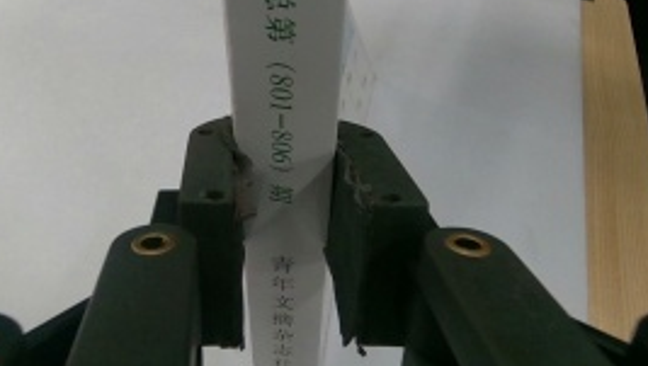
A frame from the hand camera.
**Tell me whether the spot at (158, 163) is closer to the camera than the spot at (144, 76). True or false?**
true

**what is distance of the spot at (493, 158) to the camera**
around 25.6 cm

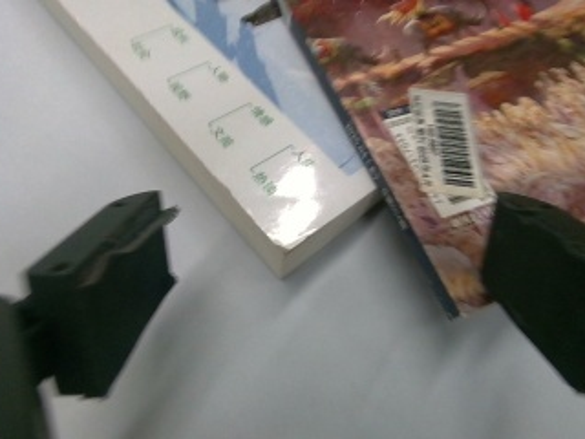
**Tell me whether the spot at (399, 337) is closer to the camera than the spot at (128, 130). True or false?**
true

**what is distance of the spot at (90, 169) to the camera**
around 13.3 cm

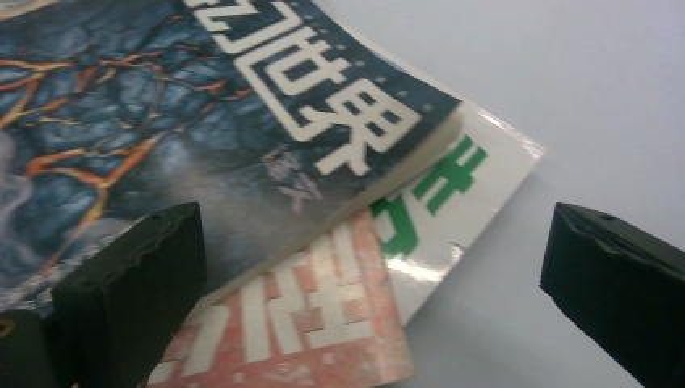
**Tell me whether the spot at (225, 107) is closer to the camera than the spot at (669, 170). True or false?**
true

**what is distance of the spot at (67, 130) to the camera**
around 12.2 cm

